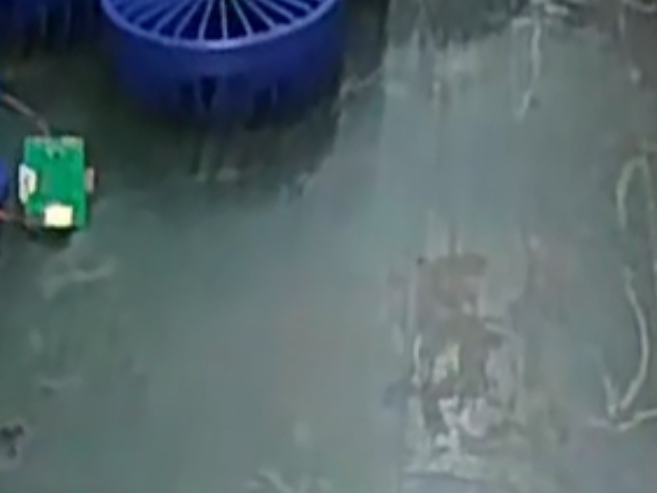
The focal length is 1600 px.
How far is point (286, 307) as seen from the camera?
0.499 m

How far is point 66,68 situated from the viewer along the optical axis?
23.42 inches

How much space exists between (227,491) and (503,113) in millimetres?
213

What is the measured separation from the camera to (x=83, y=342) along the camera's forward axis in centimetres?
49.1

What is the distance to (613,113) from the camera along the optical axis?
1.908 ft

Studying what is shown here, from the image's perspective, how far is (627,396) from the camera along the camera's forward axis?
0.463 m

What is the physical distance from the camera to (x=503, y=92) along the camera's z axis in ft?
1.971

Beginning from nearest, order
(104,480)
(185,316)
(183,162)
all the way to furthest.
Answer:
(104,480) → (185,316) → (183,162)

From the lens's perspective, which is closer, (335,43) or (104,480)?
(104,480)

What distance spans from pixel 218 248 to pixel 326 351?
6.1cm

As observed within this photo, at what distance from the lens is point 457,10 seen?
63.5 centimetres

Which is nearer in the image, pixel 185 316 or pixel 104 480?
pixel 104 480

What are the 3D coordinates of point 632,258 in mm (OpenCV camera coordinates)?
(98, 4, 512)

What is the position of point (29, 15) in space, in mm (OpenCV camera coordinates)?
(-110, -85, 591)

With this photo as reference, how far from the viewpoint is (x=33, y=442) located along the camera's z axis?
1.510 feet

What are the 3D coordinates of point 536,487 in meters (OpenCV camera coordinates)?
(0.057, 0.066, 0.441)

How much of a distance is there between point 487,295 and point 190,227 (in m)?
0.103

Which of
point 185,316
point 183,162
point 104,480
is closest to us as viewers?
point 104,480

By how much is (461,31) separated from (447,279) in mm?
150

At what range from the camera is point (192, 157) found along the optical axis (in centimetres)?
56.2

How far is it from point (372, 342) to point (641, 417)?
0.277ft

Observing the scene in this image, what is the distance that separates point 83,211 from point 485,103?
0.159m
